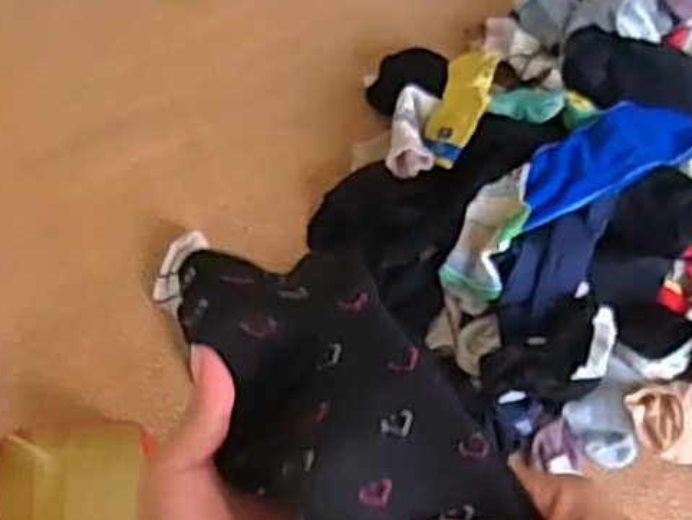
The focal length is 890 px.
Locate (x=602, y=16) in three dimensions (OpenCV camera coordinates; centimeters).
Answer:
(25.0, -23.9, 86.5)

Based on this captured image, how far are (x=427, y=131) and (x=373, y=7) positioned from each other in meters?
0.20

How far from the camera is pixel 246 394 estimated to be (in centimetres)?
39.5

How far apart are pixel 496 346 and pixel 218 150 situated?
36.3 centimetres

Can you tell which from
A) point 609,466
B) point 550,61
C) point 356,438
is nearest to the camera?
point 356,438

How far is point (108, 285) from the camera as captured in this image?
913 millimetres

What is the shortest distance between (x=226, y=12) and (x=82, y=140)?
0.741ft

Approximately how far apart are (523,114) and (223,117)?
323 millimetres

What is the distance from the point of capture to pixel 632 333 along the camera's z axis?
80.2 centimetres

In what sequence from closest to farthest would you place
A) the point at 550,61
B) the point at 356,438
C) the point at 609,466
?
the point at 356,438, the point at 609,466, the point at 550,61

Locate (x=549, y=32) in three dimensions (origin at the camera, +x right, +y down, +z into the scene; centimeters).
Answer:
(21.3, -24.0, 92.7)

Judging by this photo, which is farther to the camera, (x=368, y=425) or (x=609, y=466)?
(x=609, y=466)

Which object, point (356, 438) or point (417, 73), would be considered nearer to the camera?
point (356, 438)

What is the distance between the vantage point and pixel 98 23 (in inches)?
39.58

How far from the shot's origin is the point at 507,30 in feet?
3.15

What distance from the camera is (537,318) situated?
0.79m

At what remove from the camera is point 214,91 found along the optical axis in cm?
97.3

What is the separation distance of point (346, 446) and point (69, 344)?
59.7cm

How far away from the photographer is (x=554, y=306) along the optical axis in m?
0.79

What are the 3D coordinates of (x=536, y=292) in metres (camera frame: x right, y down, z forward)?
(0.165, 0.026, 0.791)

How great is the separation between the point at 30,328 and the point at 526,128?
533 millimetres

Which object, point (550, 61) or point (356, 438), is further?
point (550, 61)

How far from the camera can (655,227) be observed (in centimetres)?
80.2
